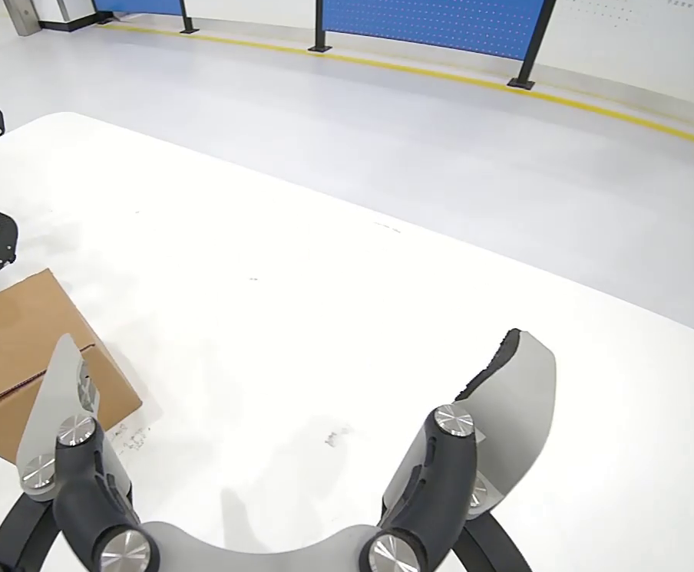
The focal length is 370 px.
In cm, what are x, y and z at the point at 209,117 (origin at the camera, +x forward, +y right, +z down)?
(206.6, -80.8, -96.7)

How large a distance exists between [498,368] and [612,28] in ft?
9.74

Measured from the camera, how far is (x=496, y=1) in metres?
2.37

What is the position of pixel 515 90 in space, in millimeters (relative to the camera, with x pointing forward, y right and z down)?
(2496, 1017, -1199)

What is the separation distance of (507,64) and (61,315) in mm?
3014

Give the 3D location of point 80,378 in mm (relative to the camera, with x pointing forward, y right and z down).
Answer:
(91, -76, 27)

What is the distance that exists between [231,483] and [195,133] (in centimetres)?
212.4

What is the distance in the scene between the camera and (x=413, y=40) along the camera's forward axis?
2.67m

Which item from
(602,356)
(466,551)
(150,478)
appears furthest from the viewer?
(602,356)

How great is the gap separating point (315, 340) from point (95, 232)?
276 mm

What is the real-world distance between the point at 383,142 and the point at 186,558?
2.05m

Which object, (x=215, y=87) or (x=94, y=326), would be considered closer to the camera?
(x=94, y=326)

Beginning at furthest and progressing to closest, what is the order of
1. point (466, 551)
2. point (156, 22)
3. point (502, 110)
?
point (156, 22) → point (502, 110) → point (466, 551)

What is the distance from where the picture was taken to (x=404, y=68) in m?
2.66

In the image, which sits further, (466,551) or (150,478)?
(150,478)

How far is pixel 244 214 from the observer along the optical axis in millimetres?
391

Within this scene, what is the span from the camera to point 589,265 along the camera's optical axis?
1.44 m

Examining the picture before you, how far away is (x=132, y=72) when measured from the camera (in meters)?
2.54

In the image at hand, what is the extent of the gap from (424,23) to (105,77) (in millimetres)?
2279

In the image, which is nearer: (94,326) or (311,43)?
(94,326)

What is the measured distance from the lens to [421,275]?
0.35 metres

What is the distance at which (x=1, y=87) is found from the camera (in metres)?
2.39

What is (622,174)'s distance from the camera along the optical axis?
1.89 meters
